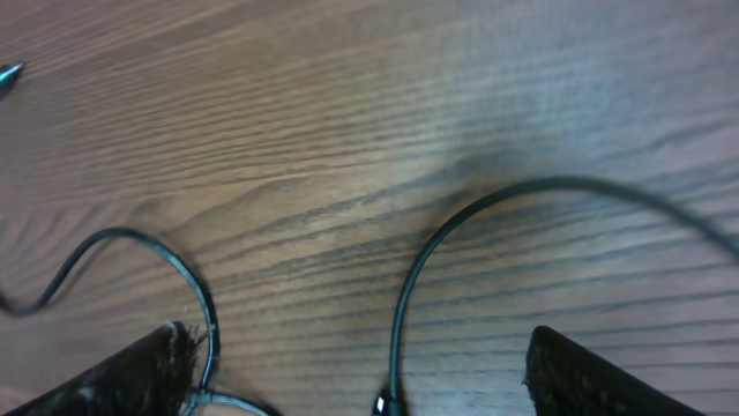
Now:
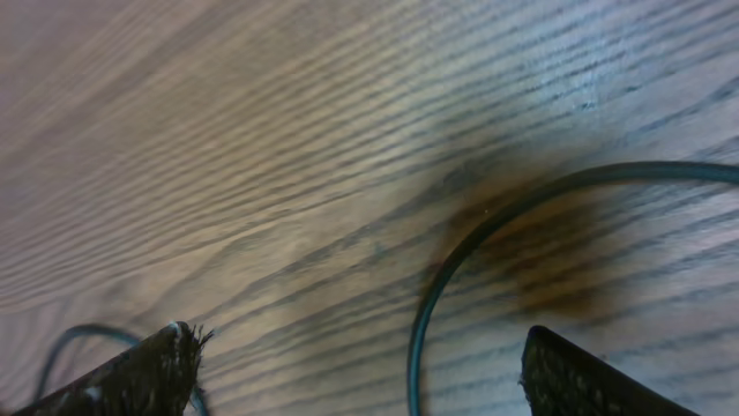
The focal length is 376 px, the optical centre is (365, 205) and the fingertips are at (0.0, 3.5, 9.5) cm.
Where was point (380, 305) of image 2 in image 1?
[384, 252]
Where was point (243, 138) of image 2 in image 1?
[298, 99]
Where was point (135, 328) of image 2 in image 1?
[163, 239]
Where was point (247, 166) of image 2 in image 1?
[296, 123]
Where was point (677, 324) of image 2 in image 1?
[595, 296]
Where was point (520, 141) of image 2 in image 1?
[516, 148]
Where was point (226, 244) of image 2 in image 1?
[263, 183]
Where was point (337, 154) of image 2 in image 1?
[375, 129]
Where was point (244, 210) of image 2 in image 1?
[285, 158]
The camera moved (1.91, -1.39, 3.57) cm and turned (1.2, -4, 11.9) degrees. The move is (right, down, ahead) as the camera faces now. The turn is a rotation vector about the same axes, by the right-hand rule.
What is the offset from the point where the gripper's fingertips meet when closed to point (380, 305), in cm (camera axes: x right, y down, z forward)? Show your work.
Match in image 1: (384, 252)
Lens distortion: small
Without the rotation = (384, 252) rotated by (-1.2, 4, -11.9) degrees = (421, 253)
Parallax in y = 253 - 305 = -52 px
Pixels from centre = 253 - 205 = 48 px
Depth = (focal length * move down - pixels from centre * move ahead) / parallax = (376 * (-1.39) - 48 * 3.57) / (-52) = (-522.64 - 171.36) / (-52) = -694 / (-52) = 13.3 cm
Right of the camera = (x - centre x) * depth / focal length = (380 - 365) * 13.3 / 376 = 0.5 cm
Down from the camera = (y - centre y) * depth / focal length = (305 - 205) * 13.3 / 376 = 3.5 cm
From the fingertips = (right, down, depth) - fingertips = (0.5, 3.5, 13.3) - (0.0, 3.5, 9.5) = (0.5, 0.0, 3.8) cm
Would closing now pinch that exact spot? no
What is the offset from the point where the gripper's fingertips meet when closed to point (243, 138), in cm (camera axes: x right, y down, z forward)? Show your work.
Match in image 1: (298, 99)
Lens distortion: small
Without the rotation = (298, 99) rotated by (-1.2, 4, -11.9) degrees = (306, 122)
Parallax in x = 306 - 243 = 63 px
Pixels from centre = 306 - 365 = -59 px
Depth = (focal length * move right - pixels from centre * move ahead) / parallax = (376 * 1.91 - (-59) * 3.57) / 63 = (718.16 - (-210.63)) / 63 = 928.79 / 63 = 14.7 cm
Right of the camera = (x - centre x) * depth / focal length = (243 - 365) * 14.7 / 376 = -4.8 cm
Down from the camera = (y - centre y) * depth / focal length = (138 - 205) * 14.7 / 376 = -2.6 cm
From the fingertips = (right, down, depth) - fingertips = (-4.8, -2.6, 14.7) - (0.0, 3.5, 9.5) = (-4.8, -6.1, 5.2) cm
Would closing now pinch that exact spot? no
